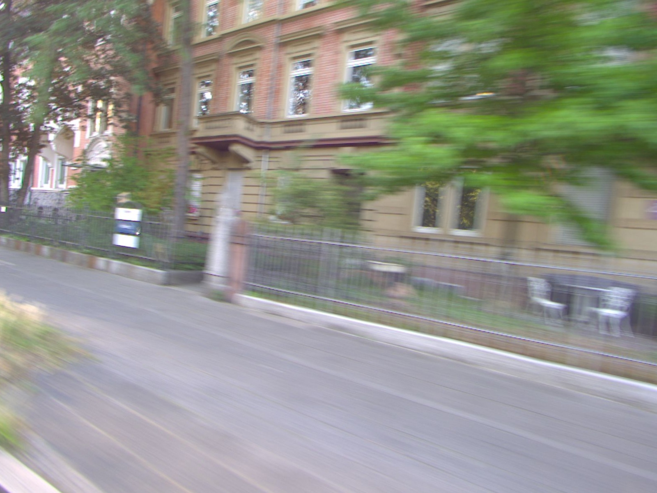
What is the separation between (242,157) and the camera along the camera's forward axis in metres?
14.3

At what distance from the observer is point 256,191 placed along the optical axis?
47.7ft

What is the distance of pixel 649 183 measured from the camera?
22.1ft

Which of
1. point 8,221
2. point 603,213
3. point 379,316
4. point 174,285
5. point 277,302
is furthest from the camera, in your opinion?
point 8,221

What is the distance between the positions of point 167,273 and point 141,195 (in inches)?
193

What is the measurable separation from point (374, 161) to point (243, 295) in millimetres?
3196

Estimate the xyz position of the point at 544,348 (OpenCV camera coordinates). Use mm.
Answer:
(2387, 1088, 4609)

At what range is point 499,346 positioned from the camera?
5081 mm

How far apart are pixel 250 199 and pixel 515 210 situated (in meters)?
11.0

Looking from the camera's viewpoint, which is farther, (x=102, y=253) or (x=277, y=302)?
(x=102, y=253)

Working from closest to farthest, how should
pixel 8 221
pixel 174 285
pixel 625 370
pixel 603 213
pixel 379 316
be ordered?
pixel 625 370, pixel 379 316, pixel 174 285, pixel 603 213, pixel 8 221

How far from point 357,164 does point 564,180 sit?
294 cm

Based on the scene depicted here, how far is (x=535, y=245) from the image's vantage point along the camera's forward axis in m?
9.99

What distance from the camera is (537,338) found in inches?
225

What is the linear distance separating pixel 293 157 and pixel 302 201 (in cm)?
117

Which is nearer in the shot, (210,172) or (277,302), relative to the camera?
(277,302)

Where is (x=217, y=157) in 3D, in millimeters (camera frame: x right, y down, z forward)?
(-4280, -3286, 15374)

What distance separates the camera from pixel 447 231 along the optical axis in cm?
1097

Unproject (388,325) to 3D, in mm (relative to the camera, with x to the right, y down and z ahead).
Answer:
(838, 1066, 5744)

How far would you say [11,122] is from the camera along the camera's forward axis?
38.5 ft

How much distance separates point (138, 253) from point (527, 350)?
25.9 feet

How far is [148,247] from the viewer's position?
9.57 meters

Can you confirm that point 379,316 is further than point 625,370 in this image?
Yes
